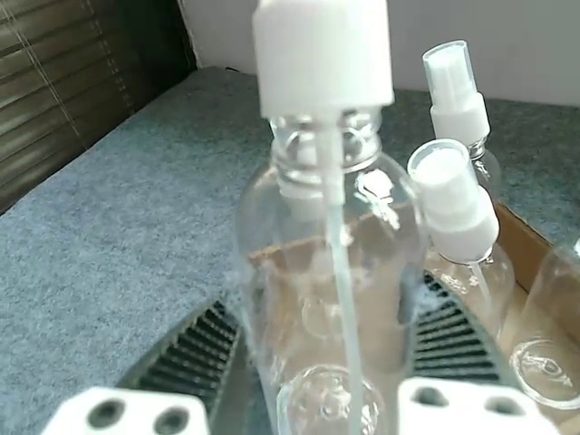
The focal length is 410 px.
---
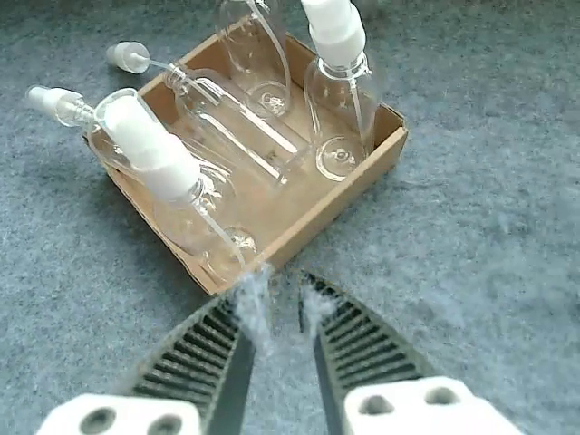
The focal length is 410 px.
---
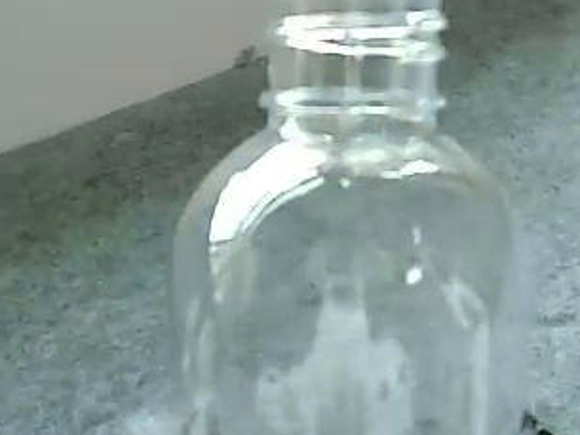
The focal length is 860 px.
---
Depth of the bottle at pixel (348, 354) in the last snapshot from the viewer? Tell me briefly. It's roughly 97 mm from the lens.
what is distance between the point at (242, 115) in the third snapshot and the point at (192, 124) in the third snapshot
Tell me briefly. Close to 27 mm.
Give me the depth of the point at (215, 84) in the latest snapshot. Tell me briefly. Depth: 489 mm.
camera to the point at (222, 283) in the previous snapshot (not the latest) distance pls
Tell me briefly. Roughly 261 mm from the viewpoint.
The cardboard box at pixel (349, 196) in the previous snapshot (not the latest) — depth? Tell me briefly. Estimated at 256 mm.
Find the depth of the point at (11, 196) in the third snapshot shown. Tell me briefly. It's 426 mm away.
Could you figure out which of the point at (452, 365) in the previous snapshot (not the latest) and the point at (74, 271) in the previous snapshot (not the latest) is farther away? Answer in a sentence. The point at (74, 271) in the previous snapshot (not the latest) is further away.
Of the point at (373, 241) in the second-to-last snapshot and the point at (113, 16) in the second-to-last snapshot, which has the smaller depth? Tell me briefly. Looks like the point at (373, 241) in the second-to-last snapshot.
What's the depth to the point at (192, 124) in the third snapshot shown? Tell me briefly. 457 mm or so.
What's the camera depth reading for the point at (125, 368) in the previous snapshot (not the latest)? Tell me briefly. The depth is 257 mm.
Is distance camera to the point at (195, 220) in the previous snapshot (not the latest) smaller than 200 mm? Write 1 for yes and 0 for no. 0
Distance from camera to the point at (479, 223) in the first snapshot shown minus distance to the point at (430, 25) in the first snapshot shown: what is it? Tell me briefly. -252 mm.
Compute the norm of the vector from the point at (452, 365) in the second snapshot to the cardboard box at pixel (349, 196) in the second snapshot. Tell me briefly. 114 mm or so.
